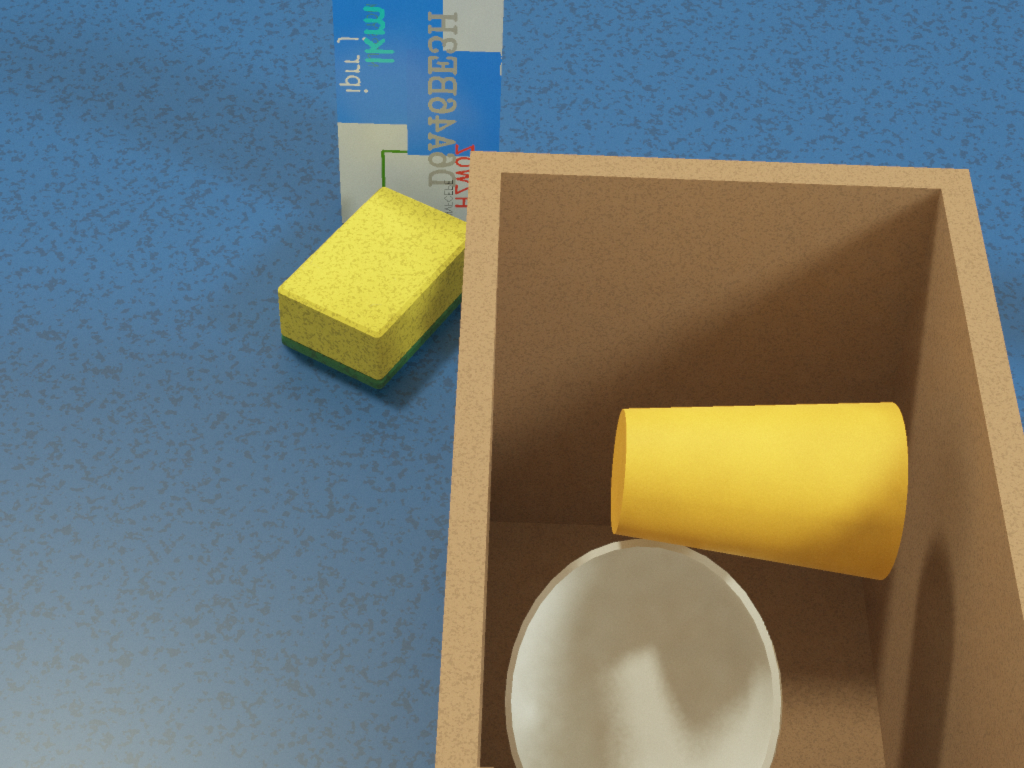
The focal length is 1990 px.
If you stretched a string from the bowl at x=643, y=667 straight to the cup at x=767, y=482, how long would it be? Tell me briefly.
About 10 cm.

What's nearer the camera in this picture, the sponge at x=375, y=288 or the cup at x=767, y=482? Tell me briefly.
The cup is the nearer one.

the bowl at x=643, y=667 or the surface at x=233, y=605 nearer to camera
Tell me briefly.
Going with the bowl at x=643, y=667.

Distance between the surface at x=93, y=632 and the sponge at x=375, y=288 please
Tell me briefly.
It comes to 22 cm.

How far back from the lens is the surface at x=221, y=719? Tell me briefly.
Its depth is about 87 cm.

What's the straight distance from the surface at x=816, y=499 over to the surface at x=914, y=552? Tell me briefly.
11 cm

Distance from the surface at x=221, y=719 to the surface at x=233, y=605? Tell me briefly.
I get 6 cm.

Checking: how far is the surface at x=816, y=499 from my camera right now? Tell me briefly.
Roughly 72 cm.

